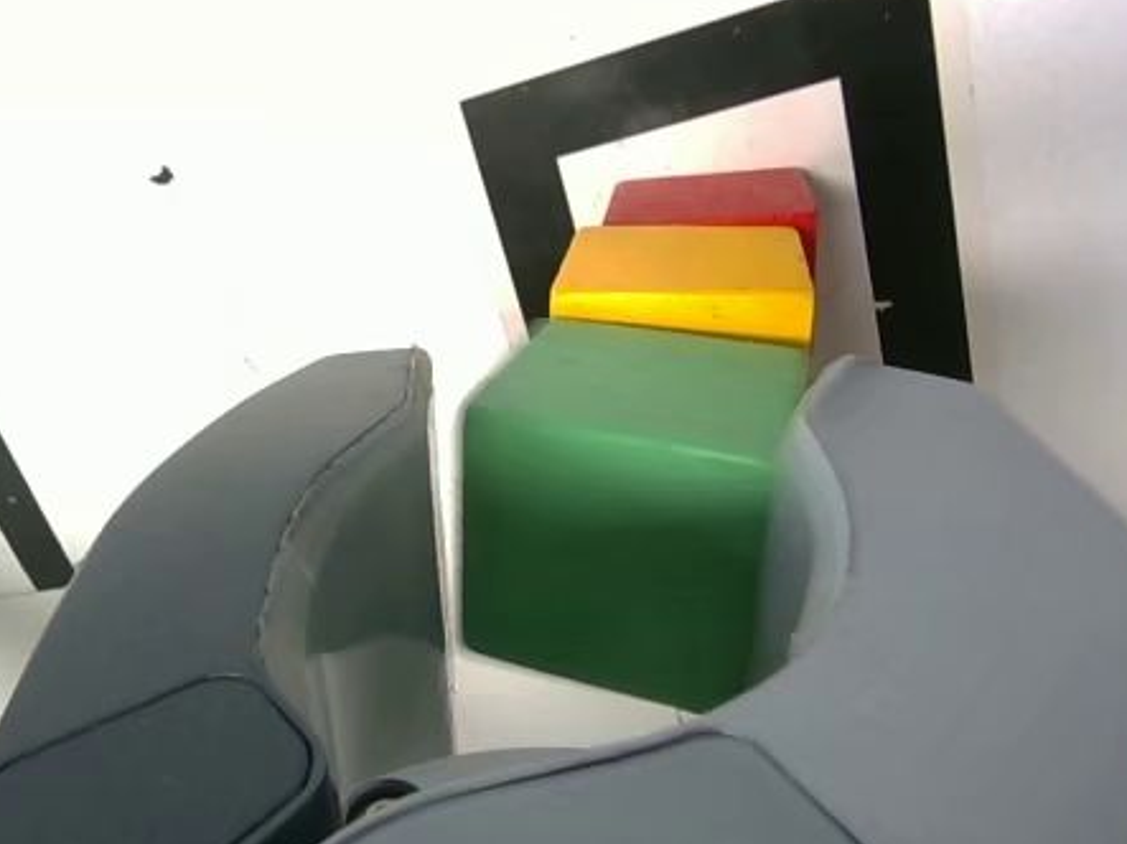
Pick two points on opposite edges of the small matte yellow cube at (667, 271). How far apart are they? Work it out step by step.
True span: about 4.2 cm
Opposite edges: (565, 260), (813, 289)
Span in the image = sqrt((813 - 565)^2 + (289 - 260)^2) = 250 px
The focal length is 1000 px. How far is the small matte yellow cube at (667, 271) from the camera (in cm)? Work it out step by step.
Depth = focal length * true span / span in the image = 1000 * 4.2 / 250 = 16.8 cm
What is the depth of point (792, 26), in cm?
20.4
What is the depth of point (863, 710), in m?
0.063
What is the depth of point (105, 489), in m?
0.307
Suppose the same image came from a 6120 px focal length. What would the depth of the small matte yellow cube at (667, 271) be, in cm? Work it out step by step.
Depth = focal length * true span / span in the image = 6120 * 4.2 / 250 = 102.8 cm
